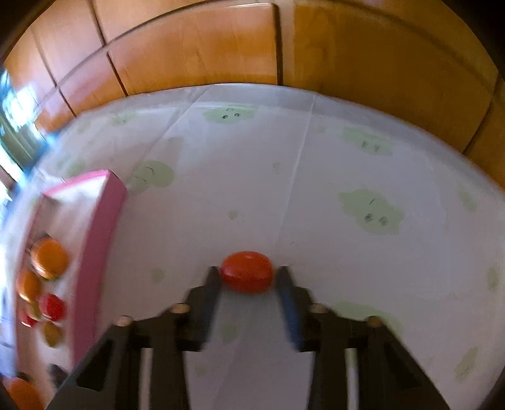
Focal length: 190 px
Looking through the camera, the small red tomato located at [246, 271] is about 10.7 cm away.
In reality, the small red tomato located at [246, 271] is 3.1 cm wide.
